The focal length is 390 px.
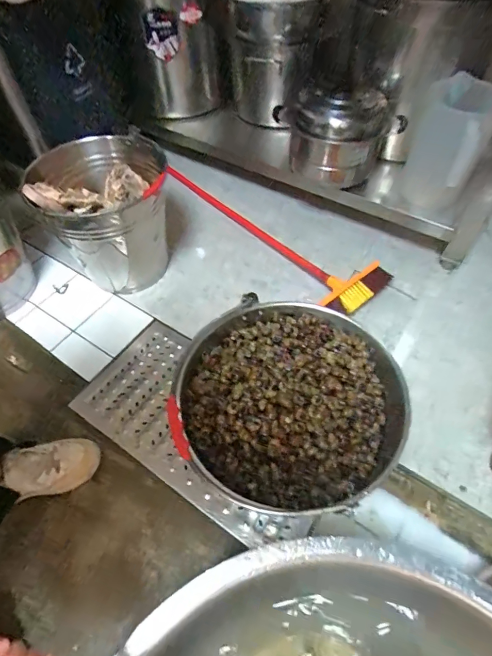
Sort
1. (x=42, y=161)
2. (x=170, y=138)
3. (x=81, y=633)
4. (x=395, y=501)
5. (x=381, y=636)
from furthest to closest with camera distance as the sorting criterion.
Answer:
(x=170, y=138), (x=42, y=161), (x=395, y=501), (x=81, y=633), (x=381, y=636)

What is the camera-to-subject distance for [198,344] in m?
0.65

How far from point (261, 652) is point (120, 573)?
271 millimetres

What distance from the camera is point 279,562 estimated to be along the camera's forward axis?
530 mm

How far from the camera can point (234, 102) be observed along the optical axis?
122.0 cm

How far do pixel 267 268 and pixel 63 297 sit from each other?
57.0 cm

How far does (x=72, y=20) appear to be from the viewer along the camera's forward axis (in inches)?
40.50

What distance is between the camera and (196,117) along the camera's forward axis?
1291mm

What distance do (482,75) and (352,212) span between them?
1.321ft

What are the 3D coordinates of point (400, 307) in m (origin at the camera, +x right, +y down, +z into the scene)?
(0.404, -0.053, 1.012)

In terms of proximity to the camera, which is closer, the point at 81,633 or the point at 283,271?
the point at 81,633

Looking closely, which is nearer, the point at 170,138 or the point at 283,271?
the point at 283,271

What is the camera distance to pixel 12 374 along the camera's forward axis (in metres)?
0.96

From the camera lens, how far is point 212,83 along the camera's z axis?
119.4 centimetres

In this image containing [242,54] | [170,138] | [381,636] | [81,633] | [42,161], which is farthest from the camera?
[170,138]

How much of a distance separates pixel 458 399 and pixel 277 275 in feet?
1.80

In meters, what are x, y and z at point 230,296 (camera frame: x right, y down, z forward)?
(-0.041, -0.082, 1.011)

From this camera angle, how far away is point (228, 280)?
1.03 m

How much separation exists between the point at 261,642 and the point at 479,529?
0.46 meters

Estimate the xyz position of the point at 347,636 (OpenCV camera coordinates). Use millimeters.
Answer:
(151, 461, 580)

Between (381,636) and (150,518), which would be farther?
(150,518)

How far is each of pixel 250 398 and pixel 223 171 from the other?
998 mm

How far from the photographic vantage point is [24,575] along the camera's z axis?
675mm
